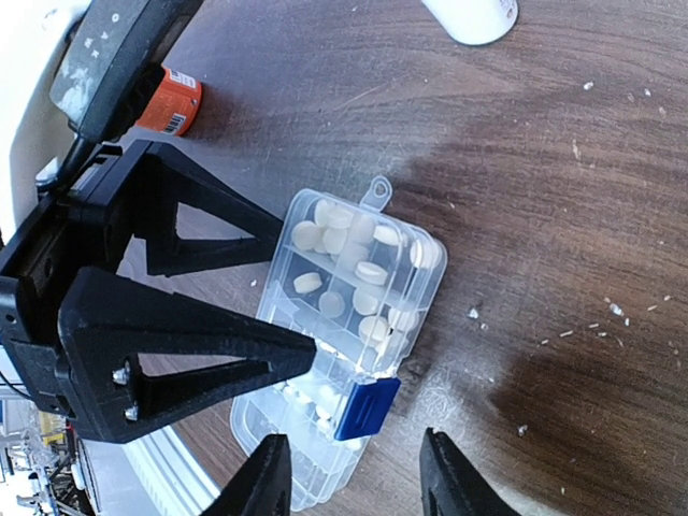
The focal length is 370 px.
Imagine someone sliding the pill box near <361, 298> over to the white cup. Right or left, in the image? right
Against the white cup, is the pill box near <361, 298> down or up in the picture? down
